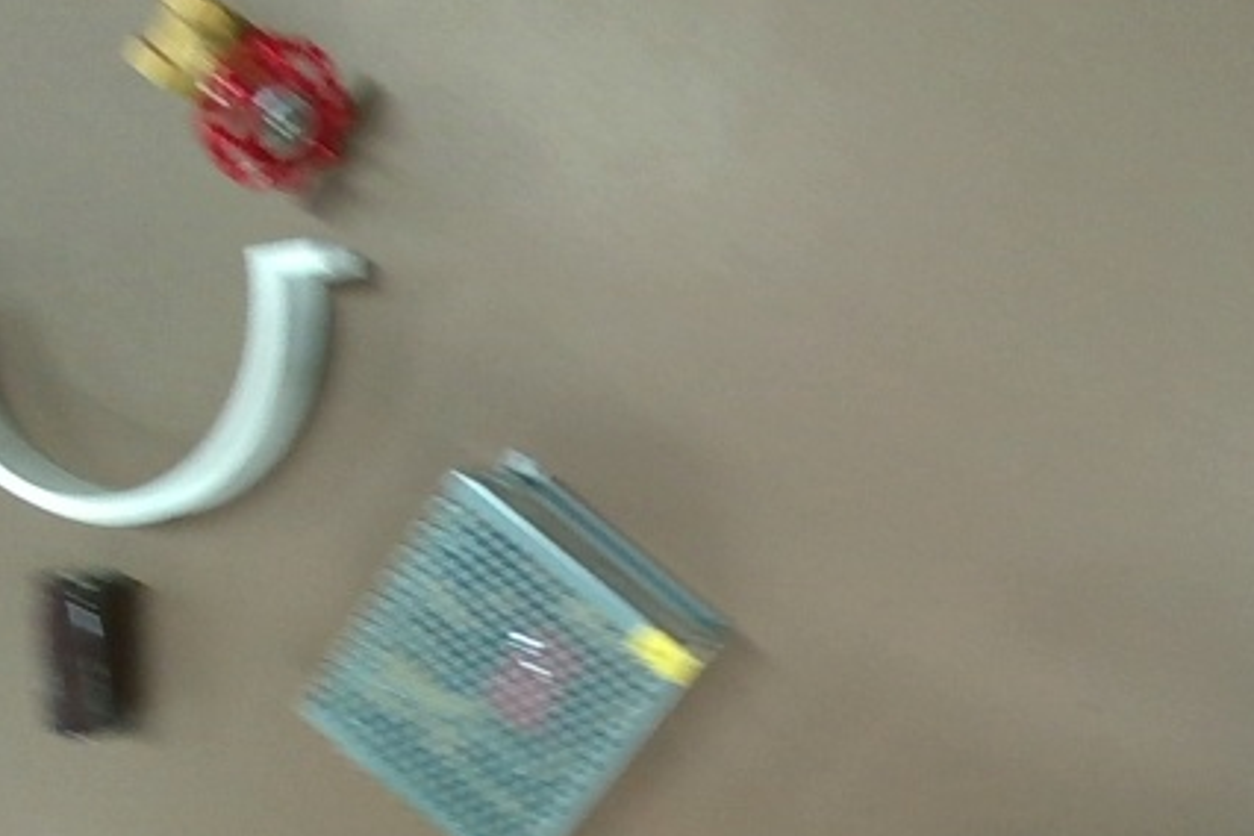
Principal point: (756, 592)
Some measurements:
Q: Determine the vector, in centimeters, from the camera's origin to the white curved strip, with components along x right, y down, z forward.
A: [-16.0, -11.0, 39.1]
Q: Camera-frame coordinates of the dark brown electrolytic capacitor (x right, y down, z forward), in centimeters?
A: [-25.8, 0.6, 43.7]
